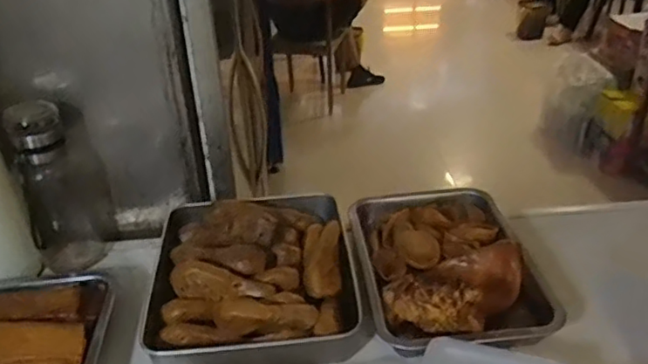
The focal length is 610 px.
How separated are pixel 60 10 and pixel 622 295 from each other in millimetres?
797

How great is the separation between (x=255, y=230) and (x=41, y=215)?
0.913 ft

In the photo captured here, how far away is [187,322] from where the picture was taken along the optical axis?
67.1 cm

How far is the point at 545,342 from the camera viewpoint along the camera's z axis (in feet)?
2.196

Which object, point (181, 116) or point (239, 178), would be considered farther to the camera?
point (239, 178)

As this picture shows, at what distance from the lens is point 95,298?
72.7 cm

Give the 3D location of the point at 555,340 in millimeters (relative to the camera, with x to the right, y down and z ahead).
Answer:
(256, 176, 665)

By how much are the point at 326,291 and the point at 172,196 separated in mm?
297

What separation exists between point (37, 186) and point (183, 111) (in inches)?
8.20

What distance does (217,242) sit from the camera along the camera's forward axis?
796mm

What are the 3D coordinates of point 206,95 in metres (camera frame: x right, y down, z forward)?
(-0.158, -0.115, 0.821)

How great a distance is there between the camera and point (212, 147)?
861 mm

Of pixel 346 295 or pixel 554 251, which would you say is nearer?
pixel 346 295

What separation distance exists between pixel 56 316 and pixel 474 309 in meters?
0.474

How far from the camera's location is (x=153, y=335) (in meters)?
0.656

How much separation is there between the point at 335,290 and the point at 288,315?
8.4 centimetres

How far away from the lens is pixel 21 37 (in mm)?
814

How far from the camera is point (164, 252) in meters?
0.785

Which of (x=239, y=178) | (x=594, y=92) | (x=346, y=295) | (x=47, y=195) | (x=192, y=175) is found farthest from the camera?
(x=594, y=92)

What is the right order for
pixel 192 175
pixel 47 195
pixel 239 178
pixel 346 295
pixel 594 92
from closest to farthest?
pixel 346 295
pixel 47 195
pixel 192 175
pixel 239 178
pixel 594 92

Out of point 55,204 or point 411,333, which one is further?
point 55,204

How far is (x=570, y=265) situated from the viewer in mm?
791

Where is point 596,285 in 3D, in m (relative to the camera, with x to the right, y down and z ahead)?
(0.347, 0.132, 0.770)
